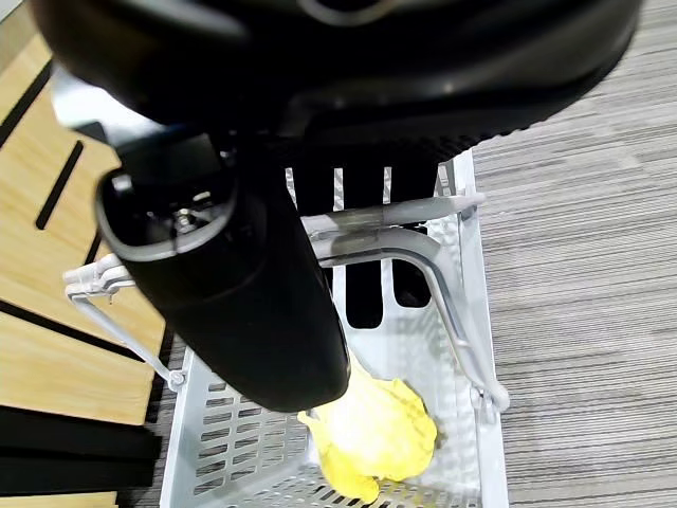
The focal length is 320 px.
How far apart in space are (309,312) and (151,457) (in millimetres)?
709

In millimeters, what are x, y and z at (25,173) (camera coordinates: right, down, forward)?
(-470, -138, 478)

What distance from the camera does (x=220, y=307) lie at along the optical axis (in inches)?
2.56

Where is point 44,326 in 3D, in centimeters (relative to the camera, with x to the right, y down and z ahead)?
(-42.2, 9.0, 45.9)

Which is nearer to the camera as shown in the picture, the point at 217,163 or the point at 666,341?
the point at 217,163

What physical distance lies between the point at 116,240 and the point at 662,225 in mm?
895

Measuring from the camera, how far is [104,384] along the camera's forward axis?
52.9 centimetres

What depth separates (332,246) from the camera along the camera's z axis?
0.328 feet

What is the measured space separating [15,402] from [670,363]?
958mm

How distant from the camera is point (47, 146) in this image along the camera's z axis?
52.0cm

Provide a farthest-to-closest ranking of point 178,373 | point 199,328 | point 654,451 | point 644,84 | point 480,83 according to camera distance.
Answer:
point 644,84, point 654,451, point 178,373, point 199,328, point 480,83

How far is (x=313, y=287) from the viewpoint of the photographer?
0.258ft

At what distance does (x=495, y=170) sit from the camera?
2.624ft

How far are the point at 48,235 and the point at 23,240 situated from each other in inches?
1.50

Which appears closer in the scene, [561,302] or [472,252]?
[472,252]

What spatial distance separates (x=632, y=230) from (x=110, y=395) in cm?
102.1

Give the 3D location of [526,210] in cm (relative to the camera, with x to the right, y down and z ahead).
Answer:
(42.8, -12.2, 72.0)

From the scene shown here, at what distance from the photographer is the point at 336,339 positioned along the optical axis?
0.10 m

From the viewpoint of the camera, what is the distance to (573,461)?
1.552 ft

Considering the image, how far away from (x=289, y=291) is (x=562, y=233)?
2.537 ft

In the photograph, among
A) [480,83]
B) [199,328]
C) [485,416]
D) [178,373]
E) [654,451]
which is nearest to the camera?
[480,83]

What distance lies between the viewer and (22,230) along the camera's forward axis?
1.499ft

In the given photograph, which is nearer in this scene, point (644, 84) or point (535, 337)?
point (535, 337)
